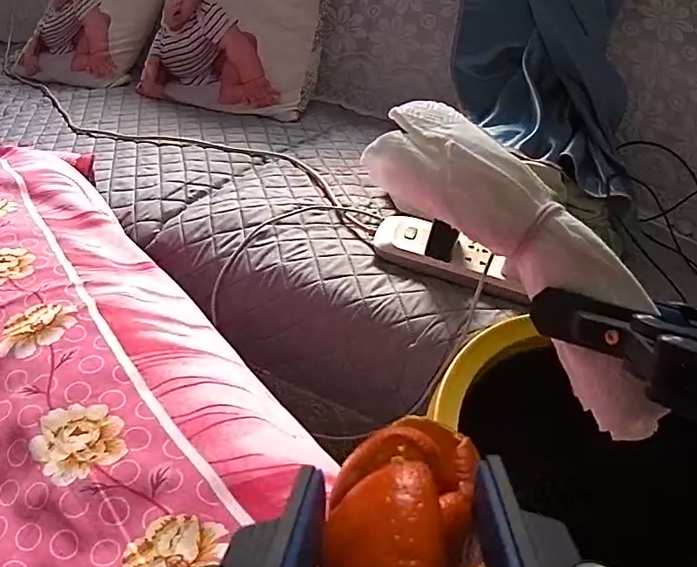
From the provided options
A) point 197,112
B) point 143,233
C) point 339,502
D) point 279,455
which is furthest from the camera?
point 197,112

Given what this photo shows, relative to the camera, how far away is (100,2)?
1011 millimetres

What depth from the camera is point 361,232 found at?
65.5 centimetres

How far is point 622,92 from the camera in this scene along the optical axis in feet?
2.453

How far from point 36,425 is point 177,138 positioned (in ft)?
2.178

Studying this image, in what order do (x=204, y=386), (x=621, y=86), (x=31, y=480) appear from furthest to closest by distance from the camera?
(x=621, y=86) → (x=204, y=386) → (x=31, y=480)

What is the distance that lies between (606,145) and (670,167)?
0.203 metres

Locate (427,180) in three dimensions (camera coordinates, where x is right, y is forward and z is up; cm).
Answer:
(3.1, 21.2, 4.2)

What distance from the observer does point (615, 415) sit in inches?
6.98

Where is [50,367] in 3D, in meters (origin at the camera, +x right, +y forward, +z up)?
(-0.168, 0.265, -0.042)

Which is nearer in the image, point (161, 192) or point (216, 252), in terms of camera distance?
point (216, 252)

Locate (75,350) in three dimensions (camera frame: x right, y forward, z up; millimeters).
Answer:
(-159, 280, -34)

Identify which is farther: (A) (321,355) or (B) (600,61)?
(B) (600,61)

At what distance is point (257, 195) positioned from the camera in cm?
69.1

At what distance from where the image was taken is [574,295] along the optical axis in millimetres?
186

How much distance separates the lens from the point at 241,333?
23.35 inches

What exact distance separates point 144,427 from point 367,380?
0.337 metres

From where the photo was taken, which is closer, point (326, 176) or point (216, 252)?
point (216, 252)

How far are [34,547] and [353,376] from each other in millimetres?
404

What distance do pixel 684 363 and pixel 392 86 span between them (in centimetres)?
97.9

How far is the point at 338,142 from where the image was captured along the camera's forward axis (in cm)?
90.5

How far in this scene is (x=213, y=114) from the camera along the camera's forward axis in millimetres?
947
